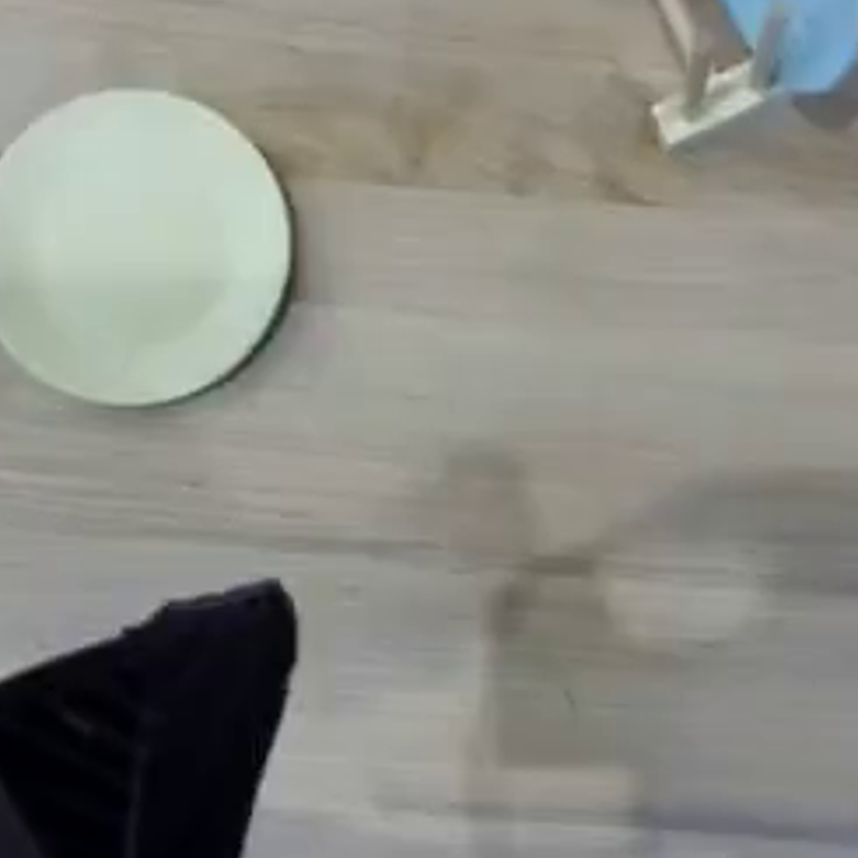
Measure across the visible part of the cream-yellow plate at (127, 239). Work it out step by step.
Real span ≈ 11.4 cm
Edges: (131, 92), (131, 404)
Span in the image = 404 - 92 = 312 px
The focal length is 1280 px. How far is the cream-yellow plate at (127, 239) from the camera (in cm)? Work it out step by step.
Distance from the camera = focal length * real span / span in the image = 1280 * 11.4 / 312 = 46.8 cm
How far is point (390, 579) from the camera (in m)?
0.463
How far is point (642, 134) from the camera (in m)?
0.469
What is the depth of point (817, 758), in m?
0.460
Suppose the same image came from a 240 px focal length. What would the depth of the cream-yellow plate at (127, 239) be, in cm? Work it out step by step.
Distance from the camera = focal length * real span / span in the image = 240 * 11.4 / 312 = 8.8 cm
